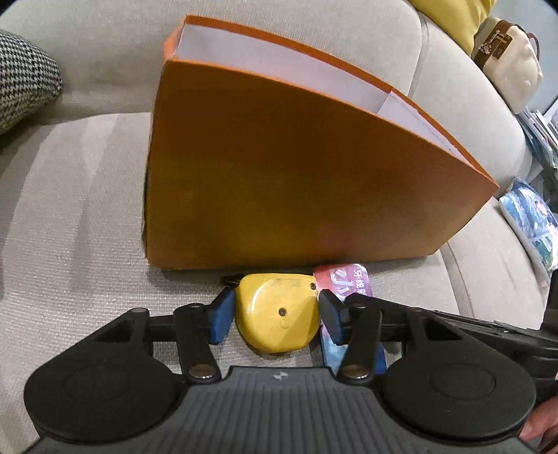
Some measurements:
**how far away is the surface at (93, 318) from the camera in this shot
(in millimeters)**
117

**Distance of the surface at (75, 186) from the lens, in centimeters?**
15.3

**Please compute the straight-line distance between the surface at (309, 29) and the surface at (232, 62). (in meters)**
0.105

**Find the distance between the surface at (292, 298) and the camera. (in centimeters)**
14.7

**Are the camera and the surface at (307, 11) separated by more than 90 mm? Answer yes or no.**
yes

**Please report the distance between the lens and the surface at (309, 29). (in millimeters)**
241

